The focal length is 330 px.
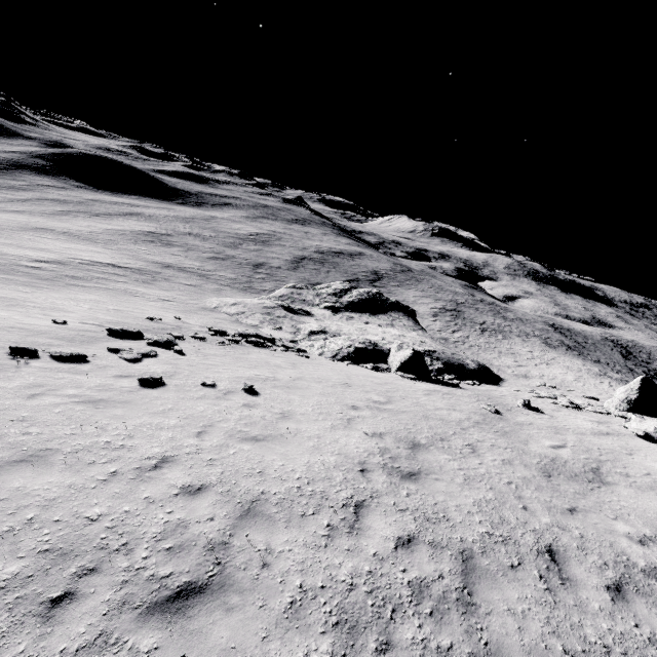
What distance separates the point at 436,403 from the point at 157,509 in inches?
476

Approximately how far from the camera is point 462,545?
21.3 ft

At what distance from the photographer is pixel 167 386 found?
10297 millimetres

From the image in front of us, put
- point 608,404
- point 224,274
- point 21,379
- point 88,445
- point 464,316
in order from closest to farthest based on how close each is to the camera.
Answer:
point 88,445 → point 21,379 → point 608,404 → point 224,274 → point 464,316

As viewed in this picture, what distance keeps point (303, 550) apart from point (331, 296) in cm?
3933

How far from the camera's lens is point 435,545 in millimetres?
6340

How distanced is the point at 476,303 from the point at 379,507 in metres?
80.3

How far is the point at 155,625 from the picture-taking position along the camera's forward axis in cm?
402

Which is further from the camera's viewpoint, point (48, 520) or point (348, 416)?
point (348, 416)

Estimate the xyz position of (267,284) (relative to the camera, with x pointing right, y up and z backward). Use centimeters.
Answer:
(-969, 692, -5212)

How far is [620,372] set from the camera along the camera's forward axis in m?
57.2

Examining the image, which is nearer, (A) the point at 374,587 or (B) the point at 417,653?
(B) the point at 417,653

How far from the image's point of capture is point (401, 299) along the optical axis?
66.9 meters

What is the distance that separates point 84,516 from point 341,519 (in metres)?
4.30

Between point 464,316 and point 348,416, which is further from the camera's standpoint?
point 464,316

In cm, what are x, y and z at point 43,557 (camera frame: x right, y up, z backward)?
(-382, -308, -441)

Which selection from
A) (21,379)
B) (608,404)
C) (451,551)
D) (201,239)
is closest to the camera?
(451,551)

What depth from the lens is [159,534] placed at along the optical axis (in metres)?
5.16

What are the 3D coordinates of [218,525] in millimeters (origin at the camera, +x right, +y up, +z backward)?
(-1880, -3350, -5598)

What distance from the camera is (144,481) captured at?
19.9 ft

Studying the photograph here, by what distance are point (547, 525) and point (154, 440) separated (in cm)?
926

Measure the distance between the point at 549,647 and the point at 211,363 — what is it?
12.5 metres

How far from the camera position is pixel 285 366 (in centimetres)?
1617
